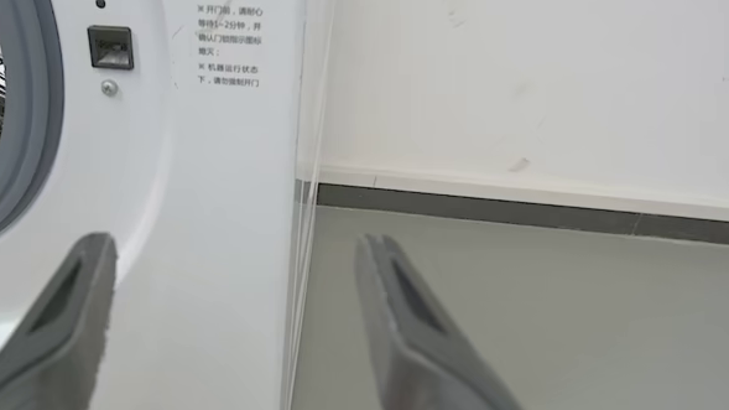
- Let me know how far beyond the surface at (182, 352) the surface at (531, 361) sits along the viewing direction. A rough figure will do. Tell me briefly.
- About 422 mm.
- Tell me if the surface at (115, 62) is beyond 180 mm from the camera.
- yes
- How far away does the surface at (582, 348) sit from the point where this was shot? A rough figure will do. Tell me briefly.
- Somewhere near 842 mm.
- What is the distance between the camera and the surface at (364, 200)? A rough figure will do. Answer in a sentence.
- It's 1043 mm away.
